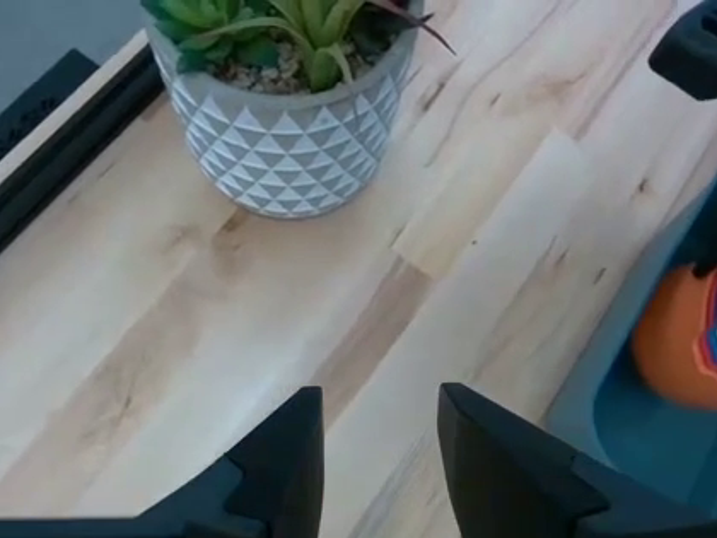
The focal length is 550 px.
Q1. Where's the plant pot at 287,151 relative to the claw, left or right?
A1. left

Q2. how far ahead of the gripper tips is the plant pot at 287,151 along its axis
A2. 7.4 inches along the approach axis.

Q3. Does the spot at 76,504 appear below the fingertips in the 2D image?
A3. Yes.

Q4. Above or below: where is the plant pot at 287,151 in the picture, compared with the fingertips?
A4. The plant pot at 287,151 appears above the fingertips in the picture.

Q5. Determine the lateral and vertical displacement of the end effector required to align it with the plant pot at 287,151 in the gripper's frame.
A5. The gripper should go 1.2 inches to the left and 1.5 inches up.

